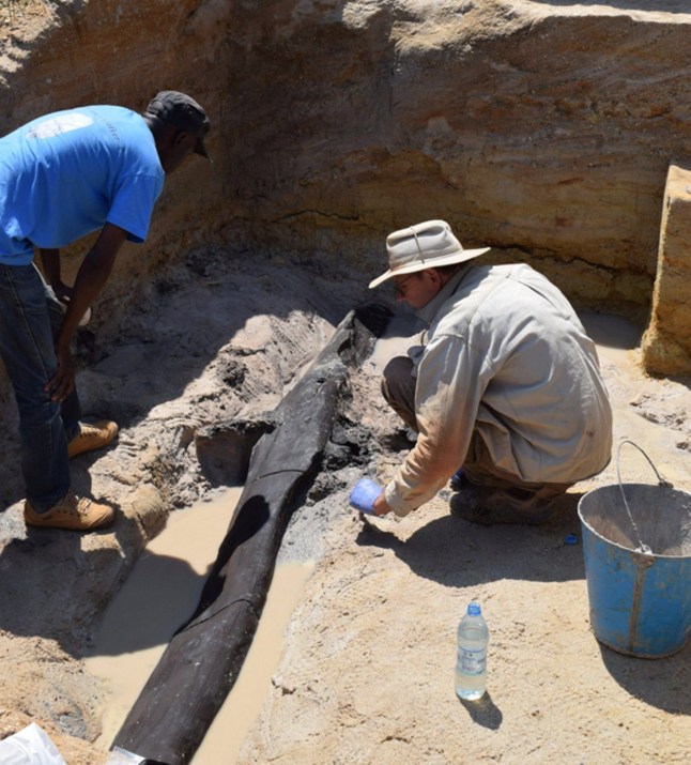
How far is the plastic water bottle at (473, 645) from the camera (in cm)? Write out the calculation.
Edges: (474, 601), (470, 701)
Physical size ≈ 33.6 cm
Apparent size = √((474 - 470)² + (701 - 601)²) = 100 px
Focal length ≈ 990 px
Distance from the camera = focal length × physical size / apparent size = 990 × 33.6 / 100 = 332.6 cm
